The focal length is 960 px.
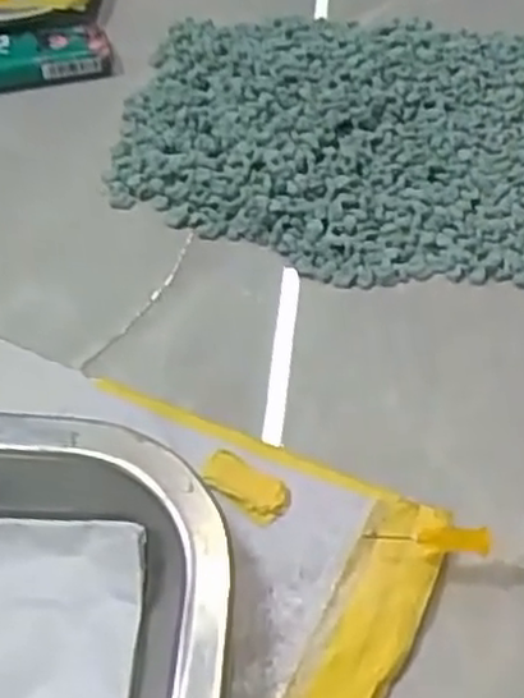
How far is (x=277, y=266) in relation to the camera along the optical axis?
309 millimetres

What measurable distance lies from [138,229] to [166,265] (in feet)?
0.068

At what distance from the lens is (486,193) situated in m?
0.329

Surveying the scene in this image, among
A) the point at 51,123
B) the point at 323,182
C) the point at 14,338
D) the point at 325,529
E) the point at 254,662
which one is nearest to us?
the point at 254,662

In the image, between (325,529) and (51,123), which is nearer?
(325,529)

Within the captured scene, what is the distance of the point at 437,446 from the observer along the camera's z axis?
0.880 ft

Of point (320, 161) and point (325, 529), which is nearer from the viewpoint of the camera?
point (325, 529)

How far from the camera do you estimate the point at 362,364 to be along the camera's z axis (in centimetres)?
28.7

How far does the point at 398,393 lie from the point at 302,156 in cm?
9.4

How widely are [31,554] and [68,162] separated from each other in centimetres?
15.7

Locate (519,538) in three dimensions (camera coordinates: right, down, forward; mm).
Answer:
(64, 47, 233)

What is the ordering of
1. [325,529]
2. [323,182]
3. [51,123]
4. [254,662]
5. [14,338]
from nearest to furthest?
1. [254,662]
2. [325,529]
3. [14,338]
4. [323,182]
5. [51,123]

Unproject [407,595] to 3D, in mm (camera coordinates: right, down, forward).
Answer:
(36, 61, 232)

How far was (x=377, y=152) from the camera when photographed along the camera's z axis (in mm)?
340

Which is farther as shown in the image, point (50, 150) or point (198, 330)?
point (50, 150)

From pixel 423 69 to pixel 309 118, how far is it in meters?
0.059

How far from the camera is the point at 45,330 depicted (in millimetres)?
288

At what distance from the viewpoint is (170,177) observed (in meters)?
0.327

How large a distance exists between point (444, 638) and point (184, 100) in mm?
211

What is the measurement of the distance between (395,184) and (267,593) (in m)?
0.159

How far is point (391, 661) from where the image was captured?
0.222 metres

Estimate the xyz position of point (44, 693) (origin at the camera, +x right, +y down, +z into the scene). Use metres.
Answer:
(-0.049, 0.077, 0.214)

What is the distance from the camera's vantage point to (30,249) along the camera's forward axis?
30.9 centimetres
